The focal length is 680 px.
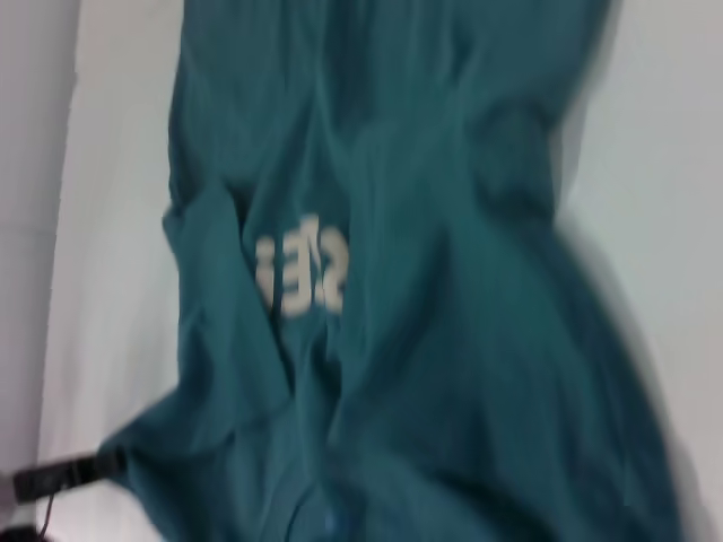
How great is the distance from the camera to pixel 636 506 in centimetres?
25.0

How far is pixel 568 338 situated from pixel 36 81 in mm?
894

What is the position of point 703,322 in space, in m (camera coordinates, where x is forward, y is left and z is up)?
(0.247, -0.120, -0.017)

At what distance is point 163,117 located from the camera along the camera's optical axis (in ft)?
2.216

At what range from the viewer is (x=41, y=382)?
927 mm

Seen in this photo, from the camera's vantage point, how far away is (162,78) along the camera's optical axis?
0.688 metres

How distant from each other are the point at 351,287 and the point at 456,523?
0.443 ft

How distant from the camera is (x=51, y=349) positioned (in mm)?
868

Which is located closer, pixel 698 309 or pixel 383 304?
pixel 698 309

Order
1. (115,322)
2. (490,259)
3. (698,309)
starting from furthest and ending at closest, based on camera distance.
(115,322)
(490,259)
(698,309)

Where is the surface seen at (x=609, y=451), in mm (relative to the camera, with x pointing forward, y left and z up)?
(260, -91, -67)

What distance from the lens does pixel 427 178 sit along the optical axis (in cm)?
32.6

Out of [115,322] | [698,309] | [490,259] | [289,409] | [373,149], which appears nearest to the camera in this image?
[698,309]

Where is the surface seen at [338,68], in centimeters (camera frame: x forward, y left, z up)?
(41.7, 1.8, 12.5)

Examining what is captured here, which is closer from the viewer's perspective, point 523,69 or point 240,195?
point 523,69

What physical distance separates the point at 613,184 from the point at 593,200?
10 millimetres

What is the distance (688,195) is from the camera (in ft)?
0.845

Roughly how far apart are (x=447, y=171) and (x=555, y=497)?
0.148 meters

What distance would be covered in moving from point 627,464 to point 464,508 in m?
0.076

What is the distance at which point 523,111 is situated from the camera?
0.298 metres

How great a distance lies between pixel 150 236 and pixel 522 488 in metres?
0.481

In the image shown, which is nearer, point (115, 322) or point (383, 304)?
point (383, 304)

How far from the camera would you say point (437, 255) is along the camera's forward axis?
0.321m
